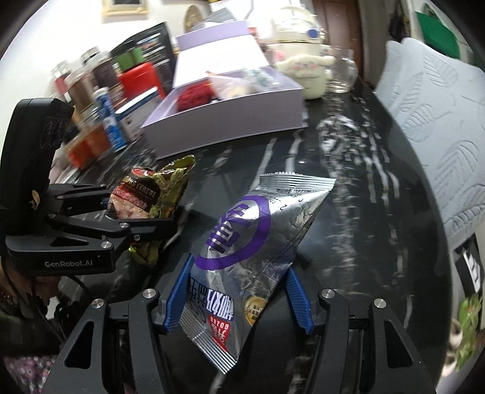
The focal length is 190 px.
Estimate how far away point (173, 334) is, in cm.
10.6
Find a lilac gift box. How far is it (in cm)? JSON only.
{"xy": [226, 48], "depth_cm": 36.9}
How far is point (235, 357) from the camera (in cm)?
7.7
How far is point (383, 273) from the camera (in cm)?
10.0
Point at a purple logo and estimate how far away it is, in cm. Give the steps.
Pixel: (233, 223)
Edges: (215, 269), (264, 197)
Span in the image = √((264 − 215)² + (269 − 197)²) = 87 px
True span ≈ 4.7 cm
Distance from the camera = focal length × true span / span in the image = 190 × 4.7 / 87 = 10.3 cm
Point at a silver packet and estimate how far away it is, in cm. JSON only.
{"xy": [248, 252], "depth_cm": 9.4}
